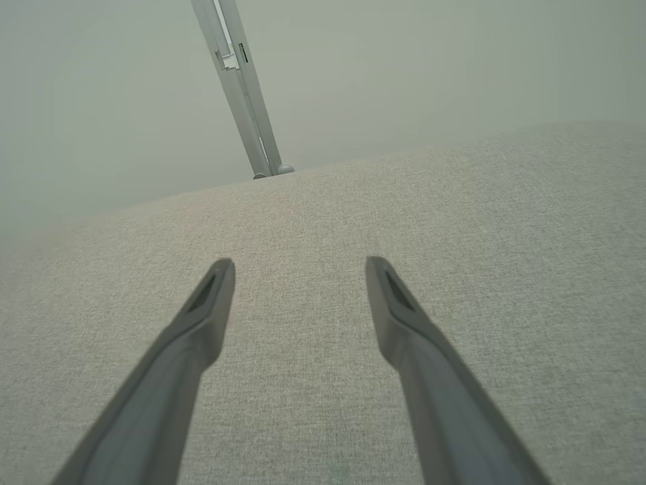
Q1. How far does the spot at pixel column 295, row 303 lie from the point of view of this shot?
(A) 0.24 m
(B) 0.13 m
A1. A

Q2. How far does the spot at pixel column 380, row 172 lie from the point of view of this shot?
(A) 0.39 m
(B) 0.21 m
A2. A

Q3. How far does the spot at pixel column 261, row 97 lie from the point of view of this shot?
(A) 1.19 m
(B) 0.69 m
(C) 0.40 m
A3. B

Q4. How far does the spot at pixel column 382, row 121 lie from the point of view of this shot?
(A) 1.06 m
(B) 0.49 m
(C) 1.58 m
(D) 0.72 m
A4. D

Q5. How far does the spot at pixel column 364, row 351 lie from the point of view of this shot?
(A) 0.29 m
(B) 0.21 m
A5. B

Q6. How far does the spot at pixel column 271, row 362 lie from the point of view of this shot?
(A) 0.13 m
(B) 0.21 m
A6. B

